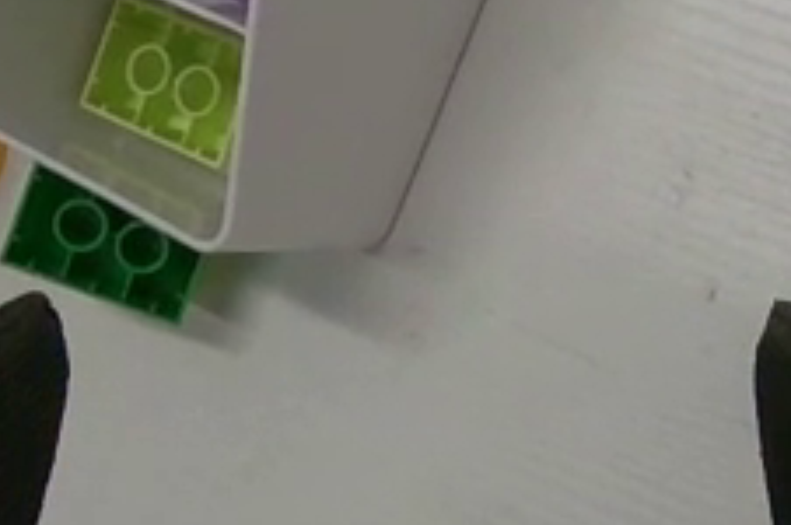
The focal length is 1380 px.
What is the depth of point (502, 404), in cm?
33.5
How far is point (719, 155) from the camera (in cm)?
31.7
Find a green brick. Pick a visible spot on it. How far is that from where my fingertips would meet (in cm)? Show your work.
Where the fingertips would meet: pixel (404, 334), depth ~ 14.9 cm
Green brick: pixel (169, 71), depth ~ 35.4 cm
Ahead = object depth - fingertip depth = 35.4 - 14.9 = 20.5 cm
Right of the fingertips ~ -6.9 cm
Down from the fingertips ~ -4.5 cm
Total distance = sqrt(ahead**2 + right**2 + down**2) = sqrt(20.5**2 + (-6.9)**2 + (-4.5)**2) = 22.1 cm
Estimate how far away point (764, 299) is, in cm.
31.1
